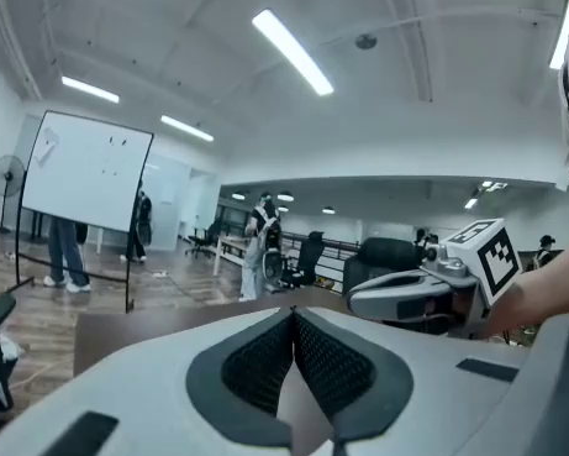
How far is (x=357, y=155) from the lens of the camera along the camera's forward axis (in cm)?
279.9

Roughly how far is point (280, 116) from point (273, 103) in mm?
465

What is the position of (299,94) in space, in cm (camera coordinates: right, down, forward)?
(28.0, -253.7, 304.9)

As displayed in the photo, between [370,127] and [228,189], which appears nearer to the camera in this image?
[370,127]

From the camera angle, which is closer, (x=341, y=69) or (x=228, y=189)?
(x=341, y=69)

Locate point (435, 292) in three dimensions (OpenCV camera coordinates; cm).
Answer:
(15.3, 6.8, 15.7)

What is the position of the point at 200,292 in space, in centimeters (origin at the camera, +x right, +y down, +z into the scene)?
(-121.3, 94.3, 253.1)

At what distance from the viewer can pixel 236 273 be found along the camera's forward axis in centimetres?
387.0

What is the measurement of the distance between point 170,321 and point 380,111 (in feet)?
11.637

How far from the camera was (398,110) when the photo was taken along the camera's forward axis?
233.8 centimetres

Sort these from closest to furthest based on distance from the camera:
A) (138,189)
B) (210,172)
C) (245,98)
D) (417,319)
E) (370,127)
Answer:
(417,319)
(138,189)
(370,127)
(245,98)
(210,172)

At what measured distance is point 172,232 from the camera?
4482mm

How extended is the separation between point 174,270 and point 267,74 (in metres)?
3.888

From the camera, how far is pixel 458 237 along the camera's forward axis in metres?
0.185

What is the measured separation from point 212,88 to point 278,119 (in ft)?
5.336

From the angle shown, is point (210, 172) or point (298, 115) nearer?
point (298, 115)

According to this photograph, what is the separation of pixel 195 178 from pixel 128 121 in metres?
2.345

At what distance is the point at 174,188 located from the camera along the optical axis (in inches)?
172.70

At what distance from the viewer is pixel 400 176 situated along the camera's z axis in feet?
7.761

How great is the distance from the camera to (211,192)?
5040 mm

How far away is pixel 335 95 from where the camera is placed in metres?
2.771

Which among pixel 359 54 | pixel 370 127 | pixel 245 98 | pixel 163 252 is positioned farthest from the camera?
pixel 163 252

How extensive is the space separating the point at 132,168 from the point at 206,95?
317.6 cm
